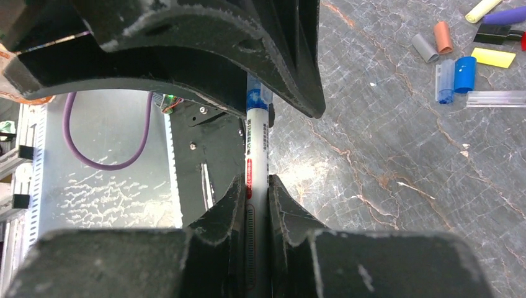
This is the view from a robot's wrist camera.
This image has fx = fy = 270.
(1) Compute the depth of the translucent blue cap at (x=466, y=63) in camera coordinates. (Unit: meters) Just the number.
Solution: 0.245
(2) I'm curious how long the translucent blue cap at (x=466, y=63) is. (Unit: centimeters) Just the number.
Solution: 3.4
